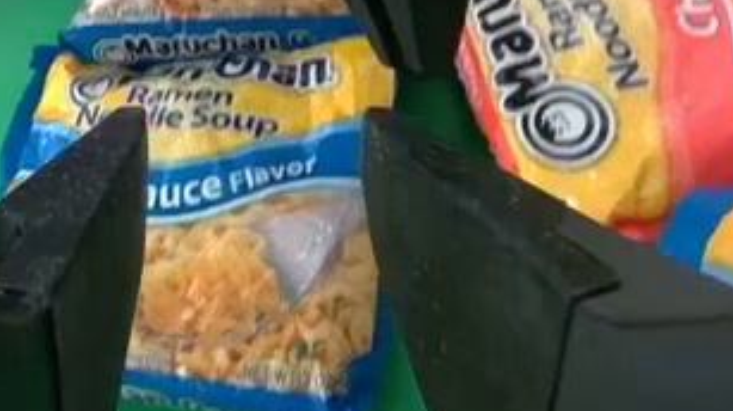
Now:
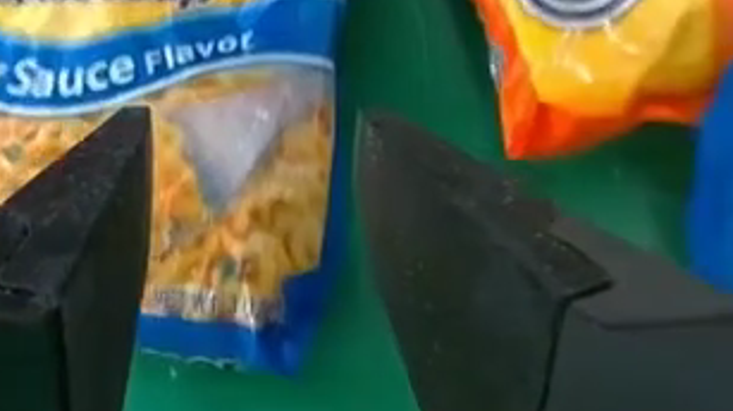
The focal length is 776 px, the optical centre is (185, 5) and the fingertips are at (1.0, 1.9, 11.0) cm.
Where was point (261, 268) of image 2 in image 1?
[328, 350]
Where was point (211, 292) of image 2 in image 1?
[289, 369]
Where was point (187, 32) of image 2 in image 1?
[262, 157]
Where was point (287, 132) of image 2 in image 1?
[345, 242]
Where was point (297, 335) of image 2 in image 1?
[357, 405]
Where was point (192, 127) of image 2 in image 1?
[269, 235]
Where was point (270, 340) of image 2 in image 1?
[336, 407]
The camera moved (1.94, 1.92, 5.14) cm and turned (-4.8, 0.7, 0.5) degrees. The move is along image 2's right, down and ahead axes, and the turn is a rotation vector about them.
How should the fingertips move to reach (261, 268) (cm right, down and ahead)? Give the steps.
Match in image 1: (328, 350)
Lens distortion: small
Corrected for the turn = (328, 350) rotated by (4.8, -0.7, -0.5) degrees = (316, 273)
Shift in x = 316 - 261 = 55 px
Pixels from centre = 316 - 185 = 131 px
Depth = (focal length * move right - pixels from centre * move ahead) / shift = (776 * 1.94 - 131 * 5.14) / 55 = (1505.44 - 673.34) / 55 = 832.1 / 55 = 15.1 cm
Right of the camera = (x - centre x) * depth / focal length = (261 - 185) * 15.1 / 776 = 1.5 cm
Down from the camera = (y - centre y) * depth / focal length = (268 - 5) * 15.1 / 776 = 5.1 cm
From the fingertips = (right, down, depth) - fingertips = (1.5, 5.1, 15.1) - (1.0, 1.9, 11.0) = (0.5, 3.2, 4.1) cm
Between the fingers? no
